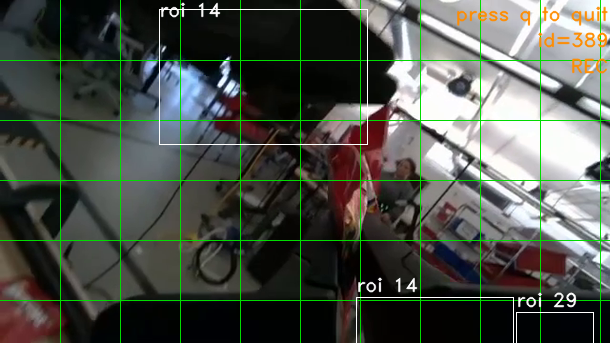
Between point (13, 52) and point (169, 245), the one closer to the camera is point (169, 245).
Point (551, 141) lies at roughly 3.77 m from the camera.
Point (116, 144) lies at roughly 2.81 m from the camera.
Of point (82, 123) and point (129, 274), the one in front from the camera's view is point (129, 274).
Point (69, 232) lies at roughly 1.63 m from the camera.
